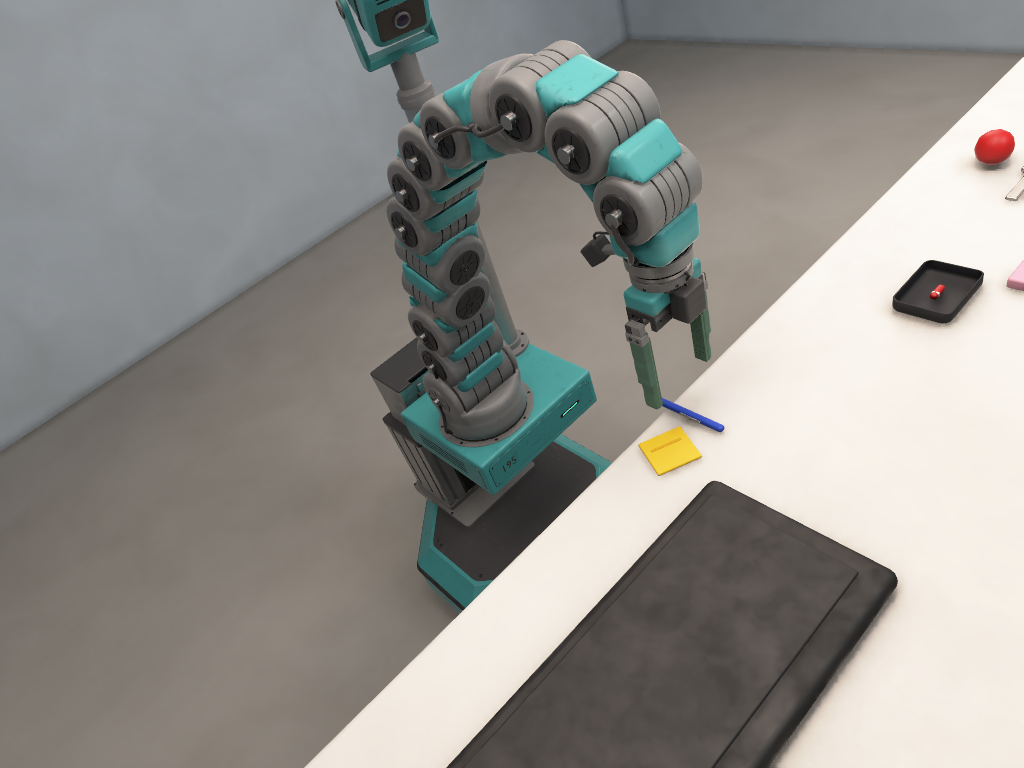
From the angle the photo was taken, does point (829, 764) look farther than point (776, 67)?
No

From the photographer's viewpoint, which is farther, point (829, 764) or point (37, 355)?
point (37, 355)

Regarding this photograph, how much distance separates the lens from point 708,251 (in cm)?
234.0

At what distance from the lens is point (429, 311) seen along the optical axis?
112.3 centimetres

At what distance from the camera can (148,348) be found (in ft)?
9.42

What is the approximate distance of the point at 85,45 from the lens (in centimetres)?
239.7

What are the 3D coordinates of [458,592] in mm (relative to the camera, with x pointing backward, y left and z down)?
(-1486, 109, 426)

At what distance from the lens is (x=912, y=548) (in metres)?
0.67

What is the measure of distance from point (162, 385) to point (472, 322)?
1957 millimetres

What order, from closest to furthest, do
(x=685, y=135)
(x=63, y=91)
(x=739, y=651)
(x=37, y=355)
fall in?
(x=739, y=651) → (x=63, y=91) → (x=37, y=355) → (x=685, y=135)

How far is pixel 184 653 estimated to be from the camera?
5.706 ft

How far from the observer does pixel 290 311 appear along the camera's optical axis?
2.81 meters

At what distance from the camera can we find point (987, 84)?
2611mm

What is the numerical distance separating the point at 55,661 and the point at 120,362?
1.31m

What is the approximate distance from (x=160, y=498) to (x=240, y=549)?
1.413ft

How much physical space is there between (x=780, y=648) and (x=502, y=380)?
2.428 feet

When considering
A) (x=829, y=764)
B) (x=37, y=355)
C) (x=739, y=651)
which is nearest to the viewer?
(x=829, y=764)

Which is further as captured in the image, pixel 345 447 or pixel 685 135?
pixel 685 135

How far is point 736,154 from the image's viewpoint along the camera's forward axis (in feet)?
9.00

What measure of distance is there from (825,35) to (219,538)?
3160 millimetres

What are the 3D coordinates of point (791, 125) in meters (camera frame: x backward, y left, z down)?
(-2.788, -1.072, -0.991)

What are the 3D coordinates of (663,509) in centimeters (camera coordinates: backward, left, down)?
(-78.1, -16.3, 13.5)

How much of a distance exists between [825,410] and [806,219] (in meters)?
1.70
